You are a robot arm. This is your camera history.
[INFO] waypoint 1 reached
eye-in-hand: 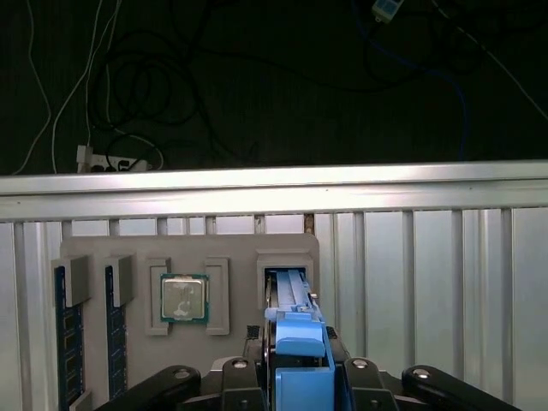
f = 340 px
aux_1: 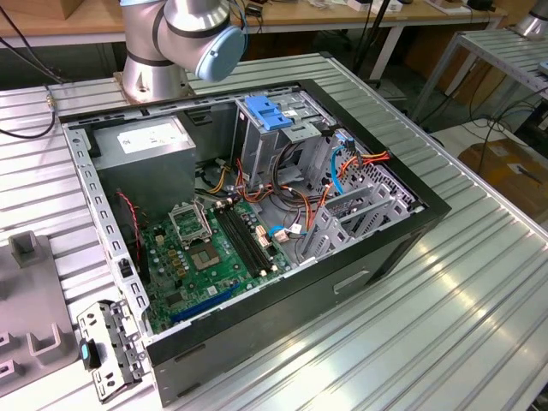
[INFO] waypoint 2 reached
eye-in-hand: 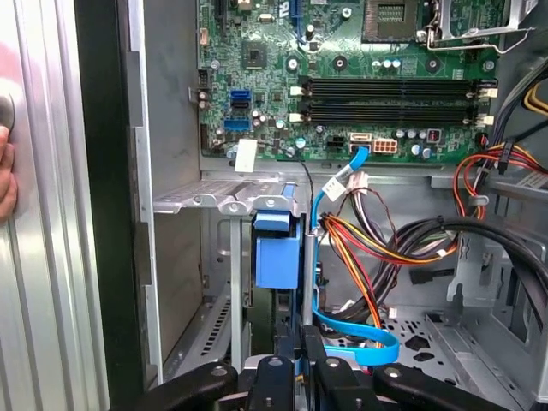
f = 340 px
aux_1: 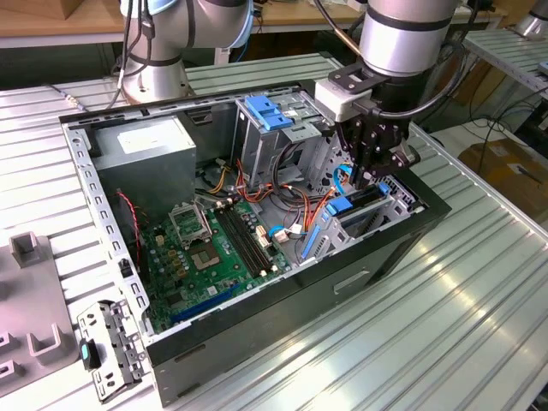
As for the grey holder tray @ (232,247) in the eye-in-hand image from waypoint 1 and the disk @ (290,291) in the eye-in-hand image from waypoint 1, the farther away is the grey holder tray.
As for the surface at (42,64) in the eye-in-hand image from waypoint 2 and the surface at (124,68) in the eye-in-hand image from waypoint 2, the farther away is the surface at (42,64) in the eye-in-hand image from waypoint 2.
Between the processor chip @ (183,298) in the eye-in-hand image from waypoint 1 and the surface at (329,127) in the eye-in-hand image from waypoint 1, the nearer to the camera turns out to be the processor chip @ (183,298) in the eye-in-hand image from waypoint 1.
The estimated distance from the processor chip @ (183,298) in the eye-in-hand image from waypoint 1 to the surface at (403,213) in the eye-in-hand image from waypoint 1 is 186 mm.
